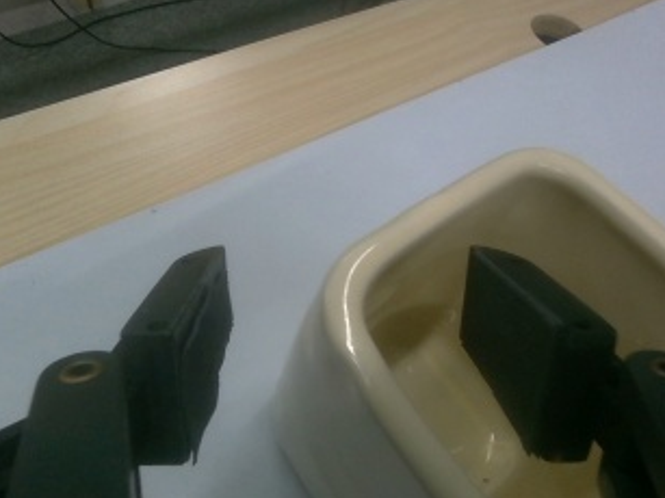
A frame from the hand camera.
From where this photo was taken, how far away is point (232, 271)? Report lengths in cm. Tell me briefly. Measured from the camera, point (232, 271) is 20.1 cm away.
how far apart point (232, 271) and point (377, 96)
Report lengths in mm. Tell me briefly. The actual distance between point (232, 271) and point (377, 96) is close to 168 mm.
